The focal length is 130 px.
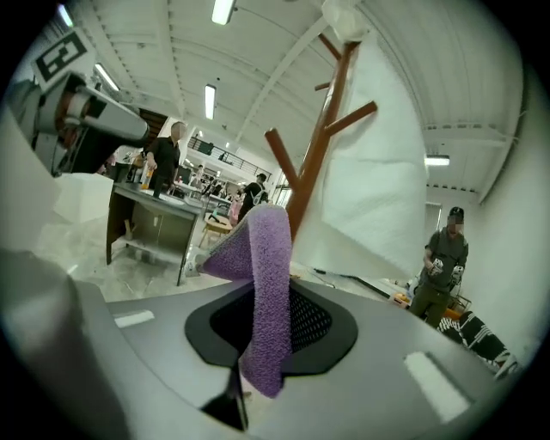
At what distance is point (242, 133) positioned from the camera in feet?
10.276

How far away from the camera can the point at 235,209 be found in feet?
11.629

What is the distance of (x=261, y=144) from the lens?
146.29 inches

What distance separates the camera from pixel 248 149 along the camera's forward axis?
3.712m

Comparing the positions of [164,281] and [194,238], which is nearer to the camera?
[164,281]

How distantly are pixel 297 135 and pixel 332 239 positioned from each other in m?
3.157

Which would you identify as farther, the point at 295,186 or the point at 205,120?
the point at 205,120

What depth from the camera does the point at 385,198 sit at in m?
0.107

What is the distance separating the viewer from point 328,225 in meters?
0.170

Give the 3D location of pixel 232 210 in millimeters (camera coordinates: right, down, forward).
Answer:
(-1225, -119, 3531)

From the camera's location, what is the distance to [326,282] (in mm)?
2376

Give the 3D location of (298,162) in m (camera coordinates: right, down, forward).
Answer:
(0.699, -1.629, 3.842)

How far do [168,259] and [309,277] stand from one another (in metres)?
2.343

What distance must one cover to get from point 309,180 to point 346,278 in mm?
3622

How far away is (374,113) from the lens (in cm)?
13.2

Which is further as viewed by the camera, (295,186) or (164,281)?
(164,281)

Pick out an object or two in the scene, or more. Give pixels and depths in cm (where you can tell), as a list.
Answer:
- pole (320, 146): 19.9 cm
- purple cloth (265, 292)

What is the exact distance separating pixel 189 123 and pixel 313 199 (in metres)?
4.588
